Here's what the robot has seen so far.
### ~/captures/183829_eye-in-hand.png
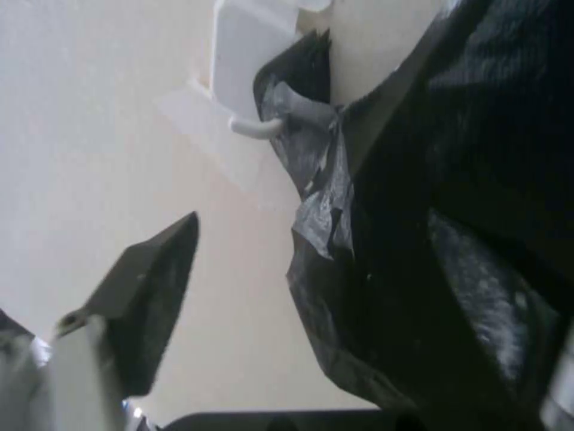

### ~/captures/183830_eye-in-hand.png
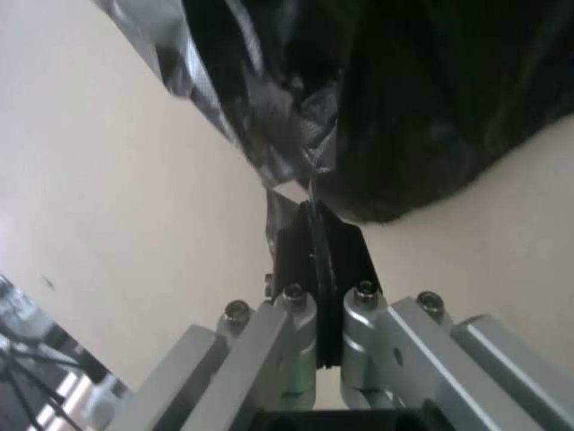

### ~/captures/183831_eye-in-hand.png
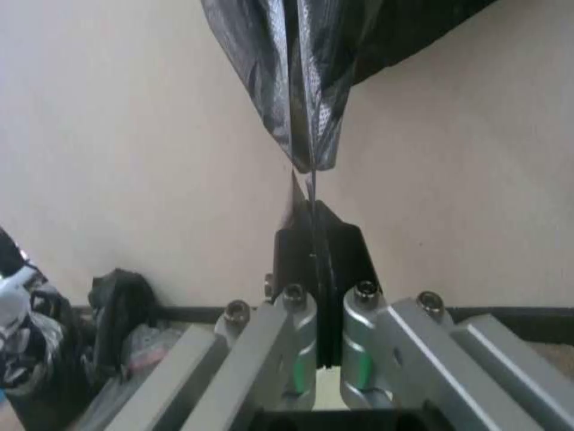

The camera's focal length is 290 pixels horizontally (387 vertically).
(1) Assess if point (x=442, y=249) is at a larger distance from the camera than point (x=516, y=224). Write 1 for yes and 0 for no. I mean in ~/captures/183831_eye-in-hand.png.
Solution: 1
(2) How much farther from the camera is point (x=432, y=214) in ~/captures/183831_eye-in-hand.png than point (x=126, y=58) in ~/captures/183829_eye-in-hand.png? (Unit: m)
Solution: 0.242 m
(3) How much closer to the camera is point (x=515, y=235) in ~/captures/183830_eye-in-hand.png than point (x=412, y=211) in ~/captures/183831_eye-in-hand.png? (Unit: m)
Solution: 0.138 m
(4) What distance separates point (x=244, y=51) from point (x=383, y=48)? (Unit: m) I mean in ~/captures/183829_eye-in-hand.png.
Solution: 0.072 m
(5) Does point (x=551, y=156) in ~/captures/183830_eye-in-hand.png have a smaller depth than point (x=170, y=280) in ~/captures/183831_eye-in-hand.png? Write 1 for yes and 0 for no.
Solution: 1
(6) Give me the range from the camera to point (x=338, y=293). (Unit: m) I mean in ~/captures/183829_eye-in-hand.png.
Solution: 0.108 m
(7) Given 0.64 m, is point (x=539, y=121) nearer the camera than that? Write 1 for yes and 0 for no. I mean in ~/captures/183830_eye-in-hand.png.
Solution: 1
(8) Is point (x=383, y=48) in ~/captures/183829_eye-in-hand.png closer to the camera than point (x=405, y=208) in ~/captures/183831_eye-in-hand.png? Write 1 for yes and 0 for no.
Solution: 1
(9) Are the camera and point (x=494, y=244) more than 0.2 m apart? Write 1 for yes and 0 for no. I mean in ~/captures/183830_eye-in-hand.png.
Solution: 1
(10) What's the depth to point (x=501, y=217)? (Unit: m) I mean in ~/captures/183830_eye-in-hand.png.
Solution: 0.324 m
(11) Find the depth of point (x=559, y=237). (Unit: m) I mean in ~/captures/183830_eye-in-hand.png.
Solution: 0.312 m
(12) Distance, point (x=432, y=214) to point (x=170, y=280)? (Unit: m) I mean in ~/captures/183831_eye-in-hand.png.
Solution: 0.792 m
